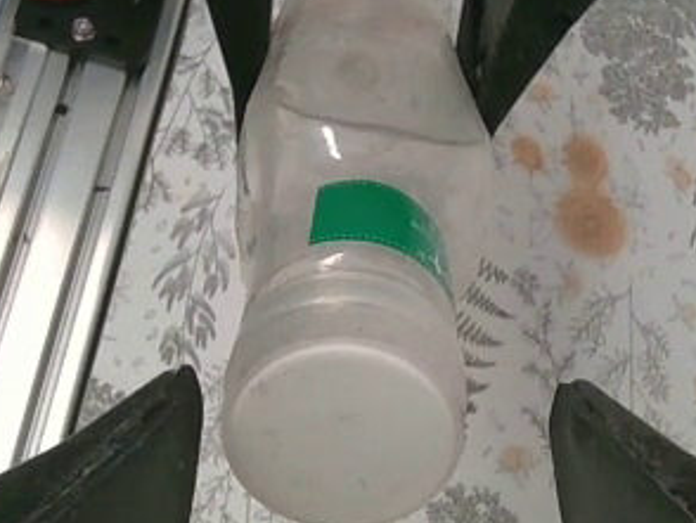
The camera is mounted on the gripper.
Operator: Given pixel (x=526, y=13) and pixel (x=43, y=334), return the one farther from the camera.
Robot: Pixel (x=43, y=334).
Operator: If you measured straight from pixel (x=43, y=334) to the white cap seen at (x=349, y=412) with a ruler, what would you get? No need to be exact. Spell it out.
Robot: Thirty-four centimetres.
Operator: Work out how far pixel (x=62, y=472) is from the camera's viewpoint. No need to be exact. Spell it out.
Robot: Ten centimetres.
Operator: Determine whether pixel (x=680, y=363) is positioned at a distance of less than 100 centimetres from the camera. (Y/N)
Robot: Y.
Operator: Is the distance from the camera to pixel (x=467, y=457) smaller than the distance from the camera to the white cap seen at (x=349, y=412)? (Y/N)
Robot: N.
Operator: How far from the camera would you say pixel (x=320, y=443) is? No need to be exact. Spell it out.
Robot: Fifteen centimetres.
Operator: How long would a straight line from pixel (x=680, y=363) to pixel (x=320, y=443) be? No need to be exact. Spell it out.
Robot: Forty-three centimetres.
